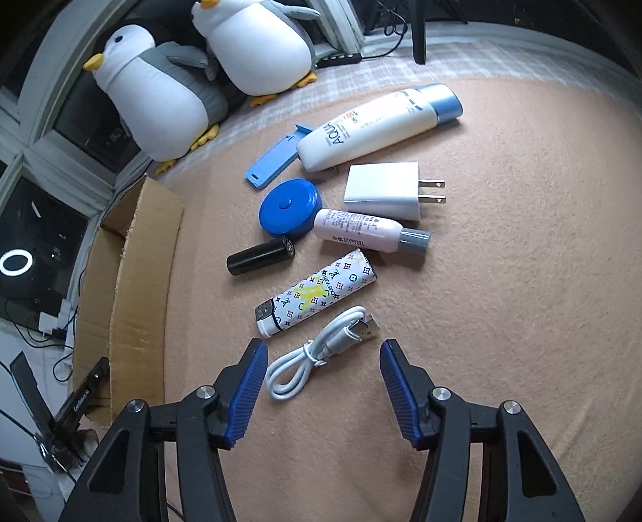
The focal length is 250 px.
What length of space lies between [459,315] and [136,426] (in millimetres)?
154

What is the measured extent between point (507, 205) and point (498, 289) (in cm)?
6.0

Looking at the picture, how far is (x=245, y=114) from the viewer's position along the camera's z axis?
316 millimetres

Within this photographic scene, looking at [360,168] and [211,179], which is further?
[211,179]

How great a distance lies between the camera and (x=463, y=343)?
0.376 ft

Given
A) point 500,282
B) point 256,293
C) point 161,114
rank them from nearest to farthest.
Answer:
point 500,282, point 256,293, point 161,114

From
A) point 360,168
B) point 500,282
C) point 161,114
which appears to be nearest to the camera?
point 500,282

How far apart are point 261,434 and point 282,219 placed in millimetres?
151

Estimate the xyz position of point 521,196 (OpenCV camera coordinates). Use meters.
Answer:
(0.137, -0.047, 0.128)

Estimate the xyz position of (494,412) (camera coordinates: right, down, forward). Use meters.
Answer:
(0.059, 0.050, 0.058)

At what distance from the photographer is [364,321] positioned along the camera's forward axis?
12.4cm

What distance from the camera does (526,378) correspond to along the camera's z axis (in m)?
0.091

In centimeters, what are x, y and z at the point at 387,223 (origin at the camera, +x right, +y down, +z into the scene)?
(3.8, -2.2, 13.9)

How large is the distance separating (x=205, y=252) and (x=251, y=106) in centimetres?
24.1

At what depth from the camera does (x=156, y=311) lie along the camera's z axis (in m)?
0.198

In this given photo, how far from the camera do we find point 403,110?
0.529 ft

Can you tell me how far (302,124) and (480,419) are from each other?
0.278m

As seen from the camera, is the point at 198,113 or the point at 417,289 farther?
the point at 198,113

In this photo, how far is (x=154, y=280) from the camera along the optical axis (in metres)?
0.202

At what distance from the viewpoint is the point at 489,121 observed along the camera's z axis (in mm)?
159

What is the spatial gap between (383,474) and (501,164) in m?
0.221

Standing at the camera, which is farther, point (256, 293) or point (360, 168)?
point (256, 293)

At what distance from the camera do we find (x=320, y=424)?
0.126 meters
